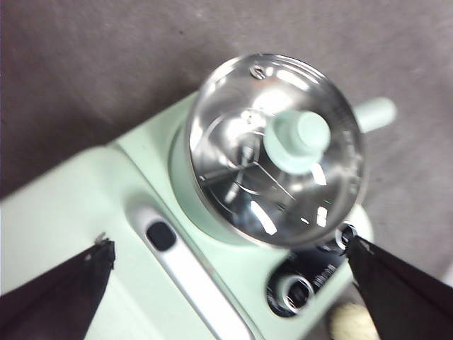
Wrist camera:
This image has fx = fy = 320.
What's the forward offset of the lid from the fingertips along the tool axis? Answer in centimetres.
11.7cm.

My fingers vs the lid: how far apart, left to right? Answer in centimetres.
Right: 2.9cm.

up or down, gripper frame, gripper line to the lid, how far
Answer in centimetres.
Up: 0.7cm.

